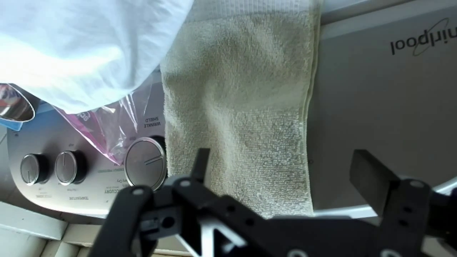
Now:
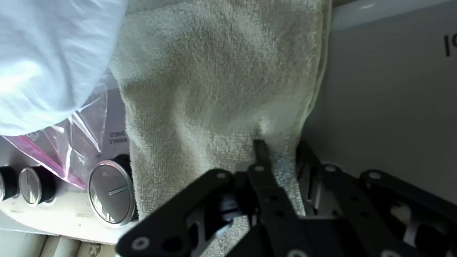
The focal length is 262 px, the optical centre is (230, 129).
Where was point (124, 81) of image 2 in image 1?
[167, 74]
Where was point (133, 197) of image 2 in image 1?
[165, 166]
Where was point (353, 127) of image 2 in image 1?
[335, 106]
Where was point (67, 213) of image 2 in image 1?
[95, 192]
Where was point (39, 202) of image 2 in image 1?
[72, 181]
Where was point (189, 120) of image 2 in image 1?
[217, 104]
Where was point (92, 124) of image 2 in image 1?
[136, 108]
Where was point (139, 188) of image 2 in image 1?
[172, 158]
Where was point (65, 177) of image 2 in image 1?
[106, 153]
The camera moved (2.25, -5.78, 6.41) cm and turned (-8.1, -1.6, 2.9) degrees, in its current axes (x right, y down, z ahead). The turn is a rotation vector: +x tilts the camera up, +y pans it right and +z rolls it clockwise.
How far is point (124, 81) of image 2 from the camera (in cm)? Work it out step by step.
Same point in image 1: (167, 74)
Lens distortion: small
Without the rotation = (167, 74) rotated by (8.1, 1.6, -2.9) degrees = (169, 38)
Disparity in x = 169 - 124 = 45 px
Pixels from centre = 169 - 230 = -61 px
Depth = (focal length · move right - pixels from centre · move ahead) / disparity = (262 · 2.25 - (-61) · 6.41) / 45 = (589.5 - (-391.01)) / 45 = 980.51 / 45 = 21.8 cm
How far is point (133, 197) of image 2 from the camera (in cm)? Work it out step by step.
Same point in image 1: (165, 166)
Lens distortion: small
Without the rotation = (165, 166) rotated by (8.1, 1.6, -2.9) degrees = (174, 132)
Disparity in y = 132 - 197 = -65 px
Pixels from centre = 132 - 129 = 3 px
Depth = (focal length · move down - pixels from centre · move ahead) / disparity = (262 · (-5.78) - 3 · 6.41) / (-65) = (-1514.36 - 19.23) / (-65) = -1533.59 / (-65) = 23.6 cm
